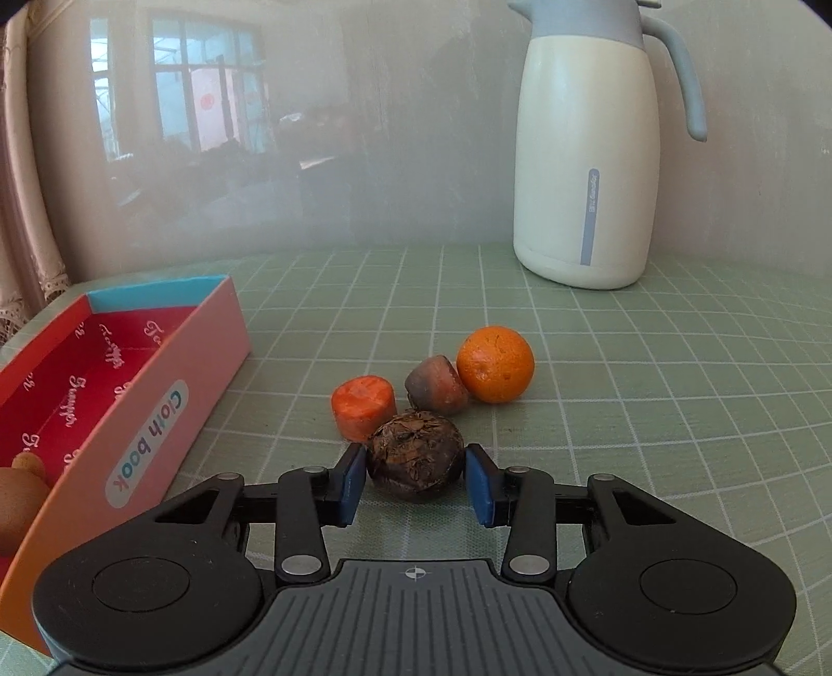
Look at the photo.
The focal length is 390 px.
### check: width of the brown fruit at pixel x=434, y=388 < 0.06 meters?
yes

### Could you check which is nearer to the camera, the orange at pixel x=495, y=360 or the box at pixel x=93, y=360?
the orange

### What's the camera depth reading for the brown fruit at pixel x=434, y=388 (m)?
0.181 meters

